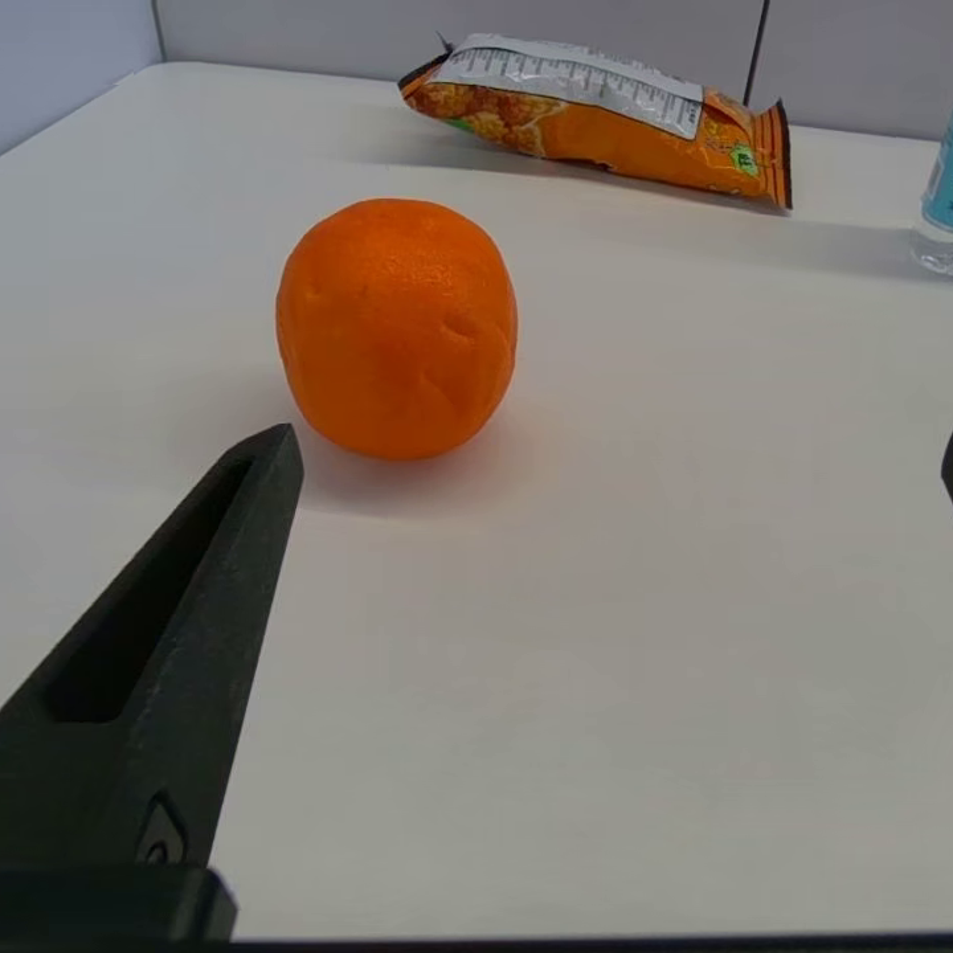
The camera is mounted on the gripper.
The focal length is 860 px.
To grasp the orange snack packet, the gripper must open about 0.057 metres.
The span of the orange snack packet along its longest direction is 0.215 metres.
